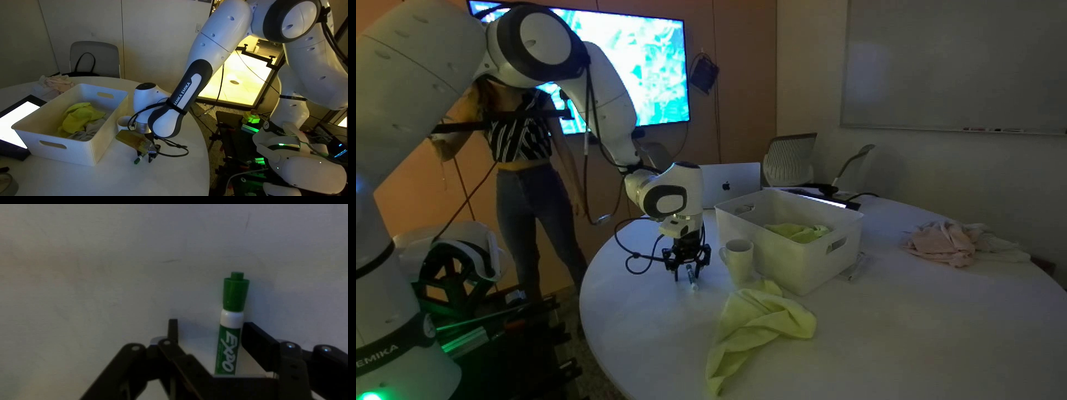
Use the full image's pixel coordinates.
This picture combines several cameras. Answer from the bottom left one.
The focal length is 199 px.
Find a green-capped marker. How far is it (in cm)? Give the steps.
Pixel: (231, 321)
Endpoints: (220, 322), (242, 324)
Size in pixels = √((242 - 220)² + (324 - 322)²) = 22 px
Physical size ≈ 1.6 cm
Depth = focal length · physical size / size in pixels = 199 · 1.6 / 22 = 14.5 cm
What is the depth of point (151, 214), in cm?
14.8
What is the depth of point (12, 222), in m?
0.154
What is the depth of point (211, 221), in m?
0.147
